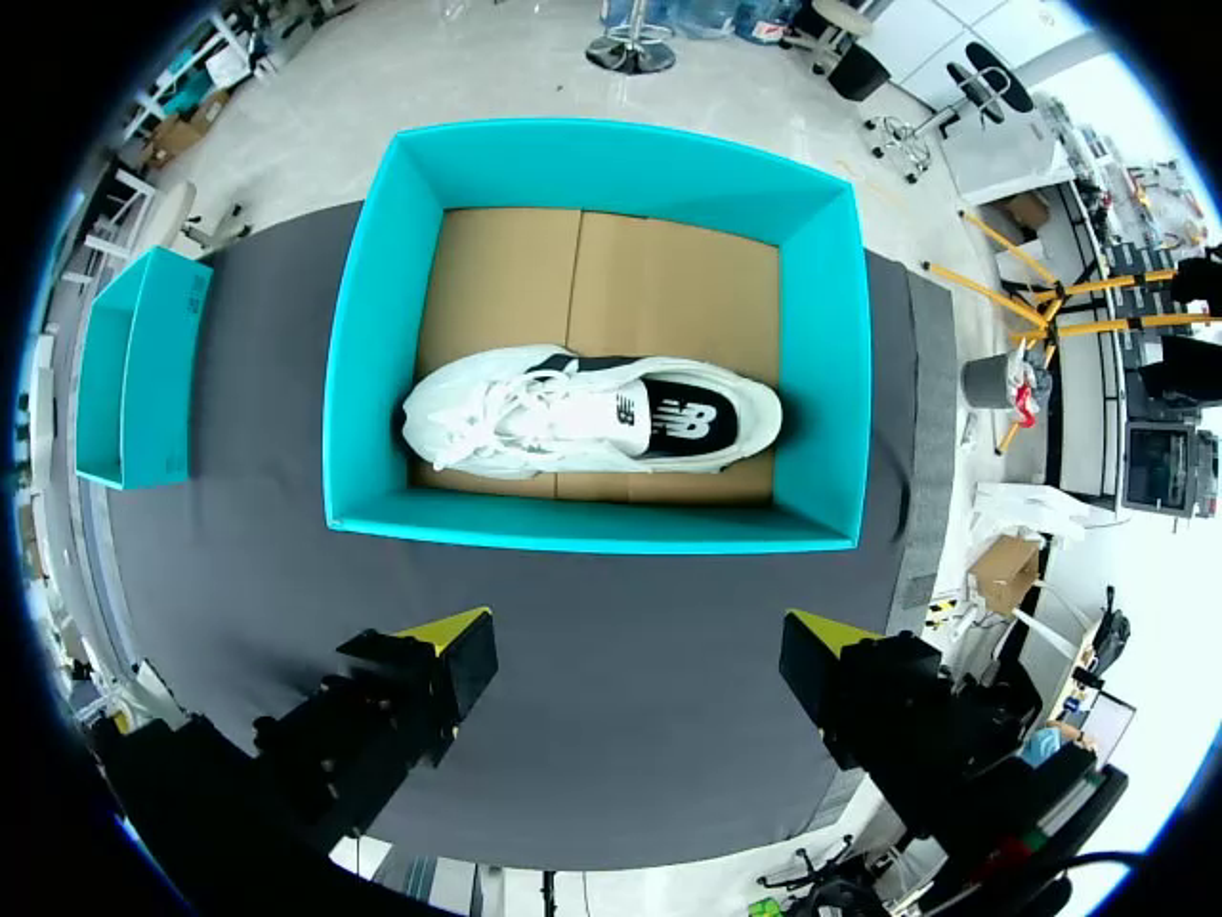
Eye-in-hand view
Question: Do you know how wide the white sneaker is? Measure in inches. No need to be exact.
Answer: about 3 inches

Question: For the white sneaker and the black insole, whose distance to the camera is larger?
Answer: the black insole

